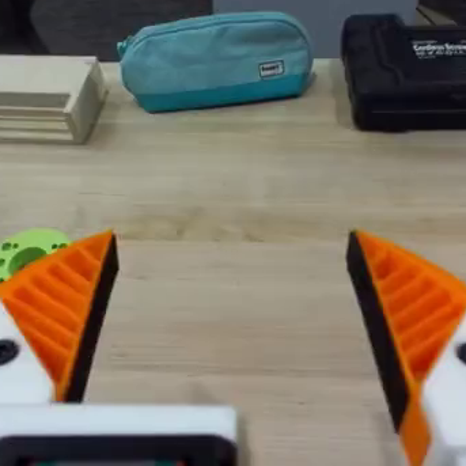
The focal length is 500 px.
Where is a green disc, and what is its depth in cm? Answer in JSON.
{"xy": [27, 246], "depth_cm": 48.7}
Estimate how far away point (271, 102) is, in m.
0.634
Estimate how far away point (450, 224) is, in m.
0.498
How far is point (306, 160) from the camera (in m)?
0.565
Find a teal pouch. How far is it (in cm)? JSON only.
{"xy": [222, 59], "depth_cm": 60.1}
